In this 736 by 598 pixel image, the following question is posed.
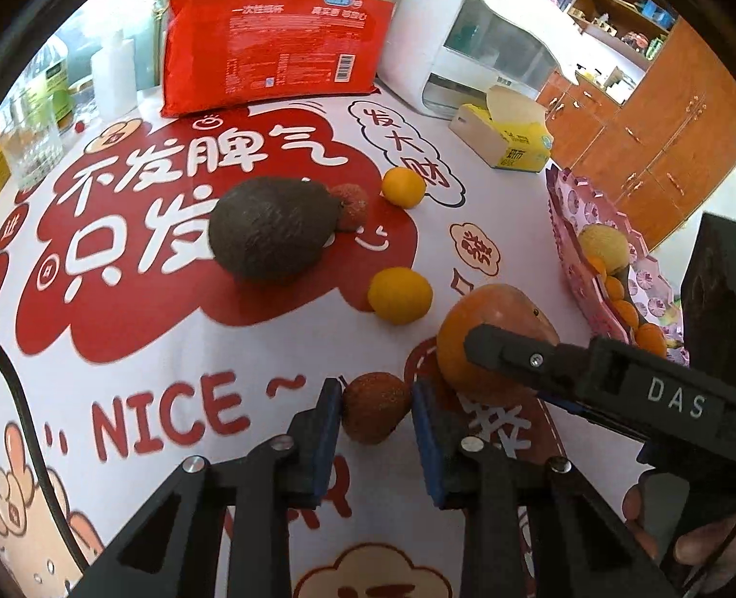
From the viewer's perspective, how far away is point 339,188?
0.184 m

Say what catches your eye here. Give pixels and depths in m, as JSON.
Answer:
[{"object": "small red lychee", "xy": [374, 406], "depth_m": 0.111}, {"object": "printed tablecloth", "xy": [147, 362], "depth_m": 0.121}, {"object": "avocado", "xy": [273, 227], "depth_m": 0.132}]

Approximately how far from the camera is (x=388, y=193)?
0.218 m

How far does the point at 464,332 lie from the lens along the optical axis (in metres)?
0.139

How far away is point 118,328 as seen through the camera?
0.123 meters

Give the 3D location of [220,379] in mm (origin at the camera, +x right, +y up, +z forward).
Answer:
(-73, -39, 131)

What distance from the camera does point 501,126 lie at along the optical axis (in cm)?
31.1

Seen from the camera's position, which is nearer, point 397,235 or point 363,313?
point 363,313

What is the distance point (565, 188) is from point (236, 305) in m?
0.343

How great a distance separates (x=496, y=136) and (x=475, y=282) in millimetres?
232

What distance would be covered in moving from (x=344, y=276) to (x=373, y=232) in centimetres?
4.7

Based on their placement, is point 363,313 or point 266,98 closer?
point 363,313

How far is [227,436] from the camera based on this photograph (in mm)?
118

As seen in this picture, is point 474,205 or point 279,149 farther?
point 474,205

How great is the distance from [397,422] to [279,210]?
10.9 centimetres

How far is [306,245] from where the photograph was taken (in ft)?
0.486

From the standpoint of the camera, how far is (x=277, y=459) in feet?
0.224

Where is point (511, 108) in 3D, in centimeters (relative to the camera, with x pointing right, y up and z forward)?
(19.8, 26.9, 31.6)
